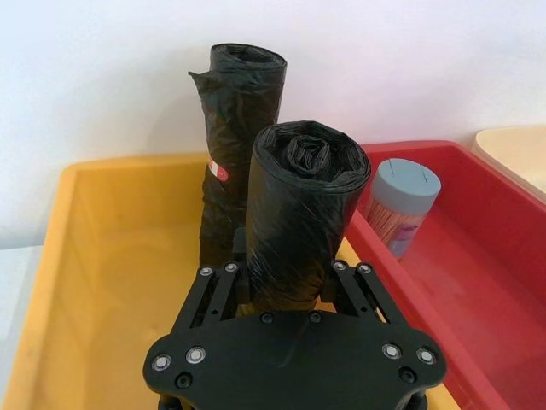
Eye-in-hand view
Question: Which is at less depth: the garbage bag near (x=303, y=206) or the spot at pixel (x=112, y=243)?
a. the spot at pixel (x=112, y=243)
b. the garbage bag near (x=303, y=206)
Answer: b

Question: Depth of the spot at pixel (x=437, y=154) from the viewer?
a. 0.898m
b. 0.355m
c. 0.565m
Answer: b

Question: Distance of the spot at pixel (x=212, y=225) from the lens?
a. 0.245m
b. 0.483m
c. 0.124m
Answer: a

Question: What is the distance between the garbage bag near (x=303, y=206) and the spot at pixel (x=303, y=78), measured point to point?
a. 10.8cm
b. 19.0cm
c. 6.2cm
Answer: b

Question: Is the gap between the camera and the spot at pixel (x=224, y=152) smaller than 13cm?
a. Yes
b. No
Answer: b

